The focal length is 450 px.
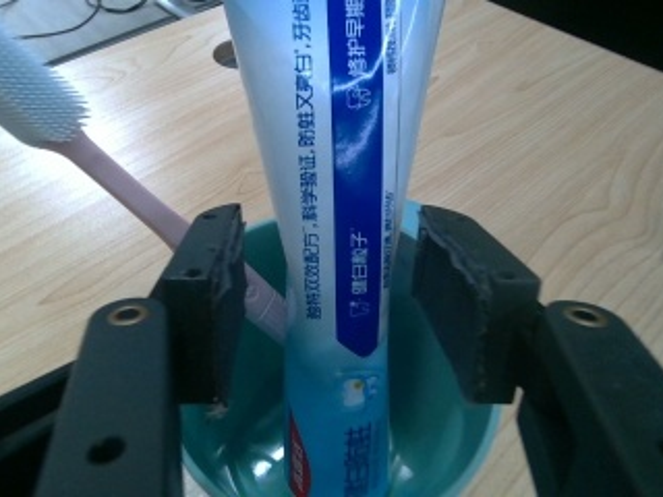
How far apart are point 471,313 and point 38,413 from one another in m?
0.074

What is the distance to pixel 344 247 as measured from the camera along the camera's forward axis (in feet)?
0.330

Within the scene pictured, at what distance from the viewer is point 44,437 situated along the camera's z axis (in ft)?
0.208

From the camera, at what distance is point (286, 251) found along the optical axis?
0.093 metres

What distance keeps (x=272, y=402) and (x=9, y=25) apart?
1.809 metres

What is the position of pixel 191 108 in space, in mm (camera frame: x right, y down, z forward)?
(-104, -104, 327)

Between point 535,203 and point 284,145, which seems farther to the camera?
point 535,203

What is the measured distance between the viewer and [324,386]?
0.373 ft

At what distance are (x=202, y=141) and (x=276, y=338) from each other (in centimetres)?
21.0

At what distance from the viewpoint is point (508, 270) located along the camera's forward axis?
0.270ft

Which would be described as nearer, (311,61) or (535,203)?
(311,61)

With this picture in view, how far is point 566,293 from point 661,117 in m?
0.205

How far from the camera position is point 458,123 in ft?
1.103

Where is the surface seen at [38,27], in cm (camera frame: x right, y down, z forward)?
(-97.7, -73.6, 142.7)

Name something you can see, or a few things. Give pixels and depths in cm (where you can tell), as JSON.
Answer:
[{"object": "toothpaste tube", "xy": [351, 177], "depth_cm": 9.6}, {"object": "pink toothbrush", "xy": [71, 145]}, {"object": "teal cup", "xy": [442, 444]}]

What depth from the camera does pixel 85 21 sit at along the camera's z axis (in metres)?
1.468

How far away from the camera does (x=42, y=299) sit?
0.224m
